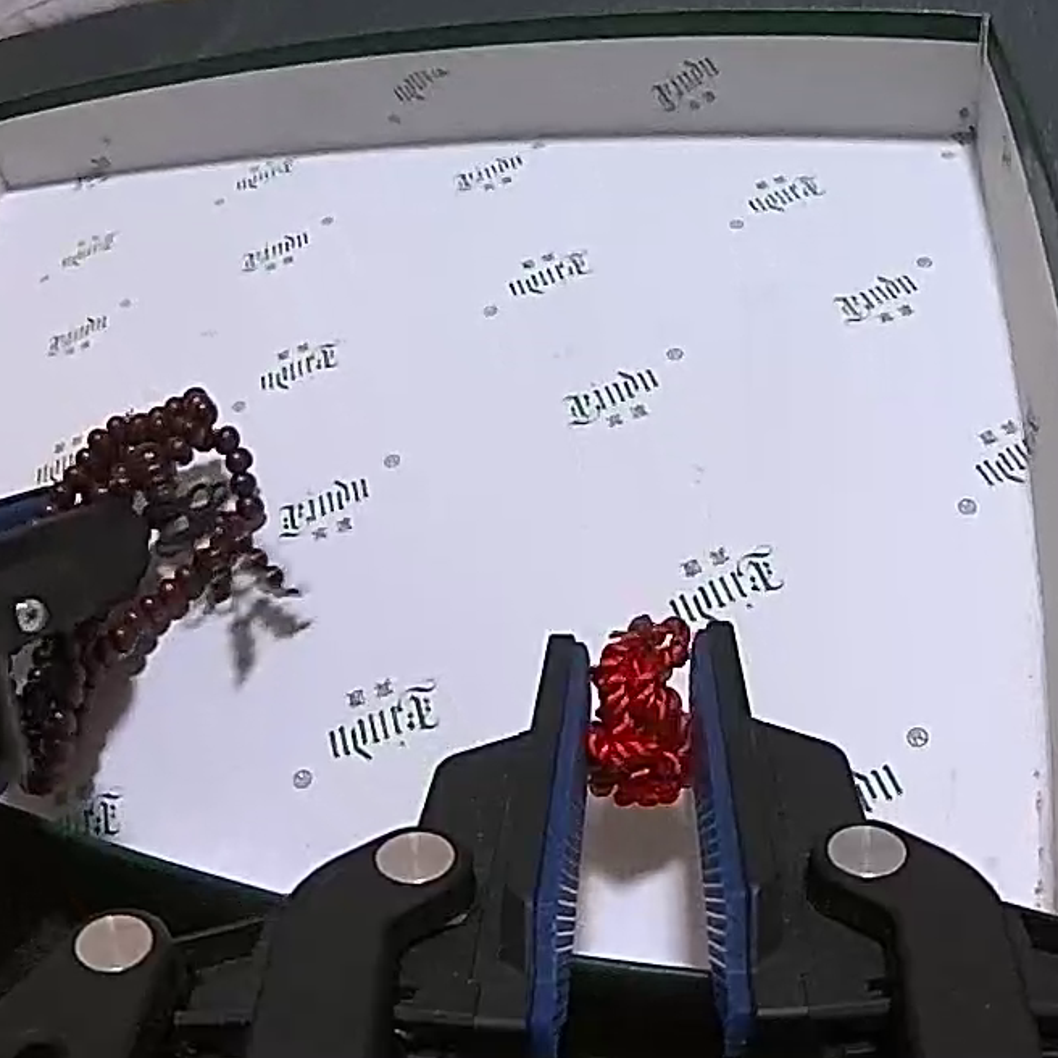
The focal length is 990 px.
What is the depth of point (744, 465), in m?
0.176
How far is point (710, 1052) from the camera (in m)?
0.111
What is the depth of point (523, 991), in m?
0.066
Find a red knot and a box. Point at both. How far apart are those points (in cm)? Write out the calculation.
Red knot: pixel (637, 712), depth ~ 11.6 cm
Box: pixel (468, 113), depth ~ 25.8 cm
Difference in the image plane ~ 12.8 cm
Depth difference = 25.8 - 11.6 = 14.2 cm
Straight-line distance = sqrt(difference in the image plane**2 + depth difference**2) = sqrt(12.8**2 + 14.2**2) = 19.1 cm
